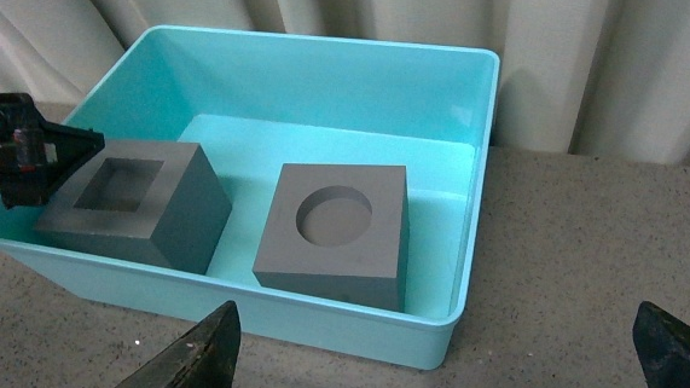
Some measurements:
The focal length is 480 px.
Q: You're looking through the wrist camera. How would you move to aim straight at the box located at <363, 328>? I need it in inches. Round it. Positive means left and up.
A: [1, -5]
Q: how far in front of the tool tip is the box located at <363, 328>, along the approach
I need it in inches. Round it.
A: 5
